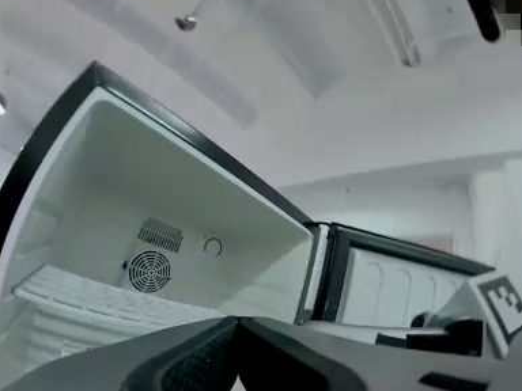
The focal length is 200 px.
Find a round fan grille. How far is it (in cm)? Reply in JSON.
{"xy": [148, 269], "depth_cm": 36.4}
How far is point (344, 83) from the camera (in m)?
2.145
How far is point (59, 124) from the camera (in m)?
0.133
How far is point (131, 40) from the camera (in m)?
1.996
